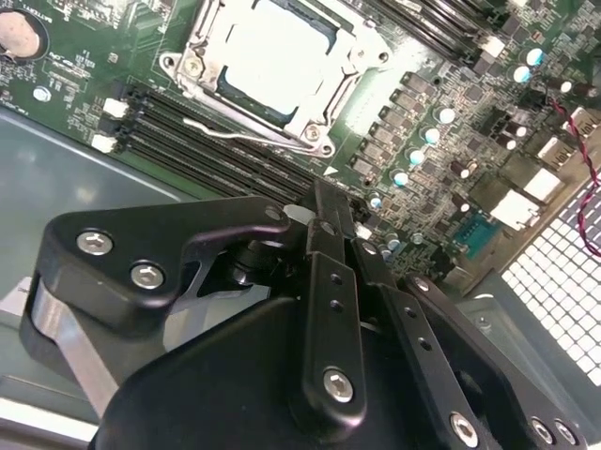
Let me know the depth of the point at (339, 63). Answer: 18.8 centimetres
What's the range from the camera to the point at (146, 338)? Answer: 7.0 centimetres
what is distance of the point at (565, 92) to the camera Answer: 19.2 centimetres
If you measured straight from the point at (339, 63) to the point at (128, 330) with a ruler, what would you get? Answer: 16.5 centimetres
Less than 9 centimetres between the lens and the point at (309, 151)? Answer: no
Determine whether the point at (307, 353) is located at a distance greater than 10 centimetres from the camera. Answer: no
